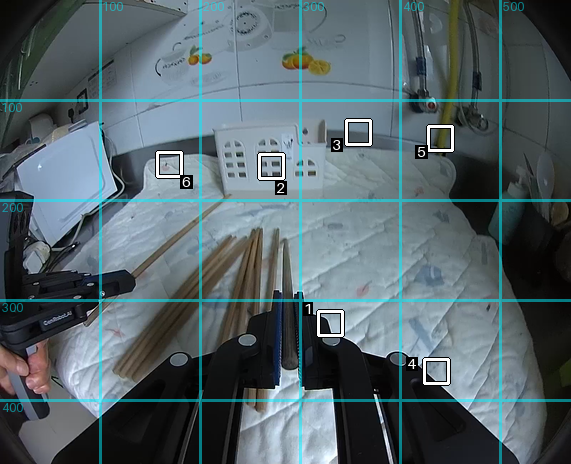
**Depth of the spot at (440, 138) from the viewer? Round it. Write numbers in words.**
Thirty-five centimetres

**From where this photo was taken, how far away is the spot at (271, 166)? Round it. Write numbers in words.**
Thirty-six centimetres

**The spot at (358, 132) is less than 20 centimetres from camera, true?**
No

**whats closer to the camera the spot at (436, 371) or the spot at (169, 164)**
The spot at (436, 371)

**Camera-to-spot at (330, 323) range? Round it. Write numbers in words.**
Twenty centimetres

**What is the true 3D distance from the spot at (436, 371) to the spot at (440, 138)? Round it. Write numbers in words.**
Forty-five centimetres

